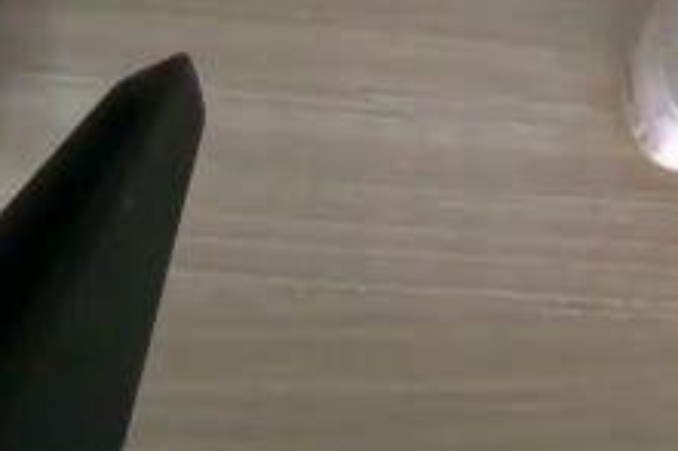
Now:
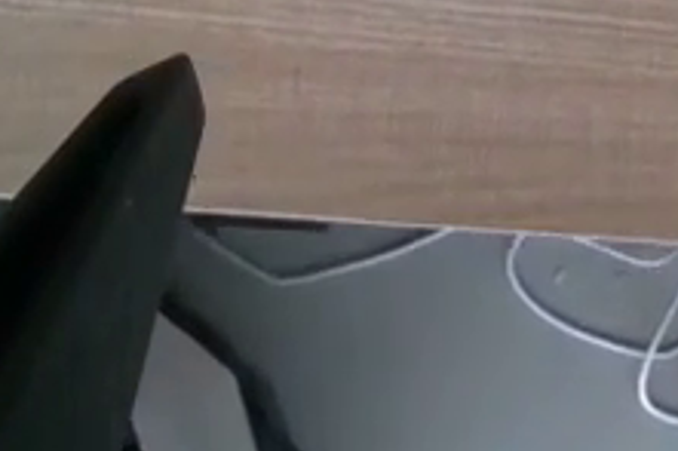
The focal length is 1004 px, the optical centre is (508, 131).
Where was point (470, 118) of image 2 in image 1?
out of view
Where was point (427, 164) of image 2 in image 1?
out of view
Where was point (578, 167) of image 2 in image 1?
out of view
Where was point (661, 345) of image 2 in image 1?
out of view
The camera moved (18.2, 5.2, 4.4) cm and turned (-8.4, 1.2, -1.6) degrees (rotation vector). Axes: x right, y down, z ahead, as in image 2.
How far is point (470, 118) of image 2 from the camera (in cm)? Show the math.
Match in image 1: out of view, so can't triangulate
Depth ≈ 34.4 cm
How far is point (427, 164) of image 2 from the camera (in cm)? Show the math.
Match in image 1: out of view, so can't triangulate
Depth ≈ 34.1 cm
